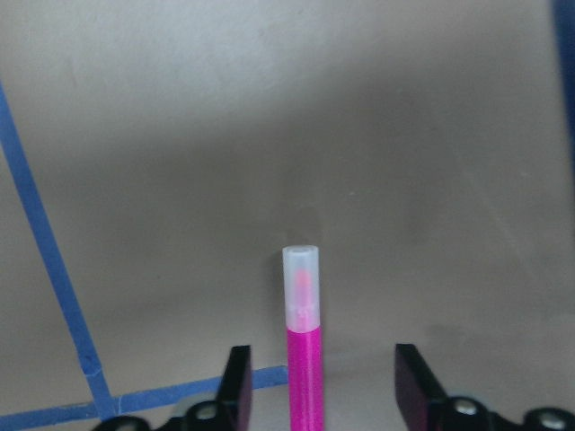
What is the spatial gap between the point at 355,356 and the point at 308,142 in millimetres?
102

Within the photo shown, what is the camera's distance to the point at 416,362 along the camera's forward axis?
138mm

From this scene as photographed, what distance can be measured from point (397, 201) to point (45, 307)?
18.0cm

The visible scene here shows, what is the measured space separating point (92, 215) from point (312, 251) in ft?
0.347

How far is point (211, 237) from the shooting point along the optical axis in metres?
0.193

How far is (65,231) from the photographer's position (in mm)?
201

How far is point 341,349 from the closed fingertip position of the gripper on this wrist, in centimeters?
3.8

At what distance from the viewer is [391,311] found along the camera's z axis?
0.190 meters

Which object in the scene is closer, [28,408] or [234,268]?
[234,268]

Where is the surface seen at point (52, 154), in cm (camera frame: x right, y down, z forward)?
(-11.1, -2.9, 19.5)

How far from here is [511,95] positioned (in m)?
0.168

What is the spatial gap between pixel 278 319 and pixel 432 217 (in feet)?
0.277

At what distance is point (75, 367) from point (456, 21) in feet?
0.790

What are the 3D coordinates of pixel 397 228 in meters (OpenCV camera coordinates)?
(0.047, 0.005, 0.183)

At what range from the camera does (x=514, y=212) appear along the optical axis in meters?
0.176

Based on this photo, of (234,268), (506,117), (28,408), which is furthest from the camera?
(28,408)

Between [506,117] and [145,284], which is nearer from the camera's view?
[506,117]

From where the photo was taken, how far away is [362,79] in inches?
6.83

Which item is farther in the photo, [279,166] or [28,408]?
[28,408]

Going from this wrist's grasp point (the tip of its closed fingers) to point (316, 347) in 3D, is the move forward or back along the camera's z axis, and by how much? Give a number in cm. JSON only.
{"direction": "forward", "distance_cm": 2.9}

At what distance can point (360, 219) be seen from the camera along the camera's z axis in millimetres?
184

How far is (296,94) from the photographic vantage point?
0.178 metres

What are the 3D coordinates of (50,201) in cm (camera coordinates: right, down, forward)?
(-11.5, -0.7, 19.9)

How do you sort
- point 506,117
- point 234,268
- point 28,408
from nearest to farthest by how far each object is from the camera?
1. point 506,117
2. point 234,268
3. point 28,408

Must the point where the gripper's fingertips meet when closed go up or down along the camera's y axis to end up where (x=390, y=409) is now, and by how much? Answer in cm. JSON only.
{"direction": "down", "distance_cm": 3.5}

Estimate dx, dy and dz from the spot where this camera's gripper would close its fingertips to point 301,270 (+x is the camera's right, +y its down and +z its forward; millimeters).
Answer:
(-7, -34, 21)

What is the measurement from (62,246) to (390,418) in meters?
0.179
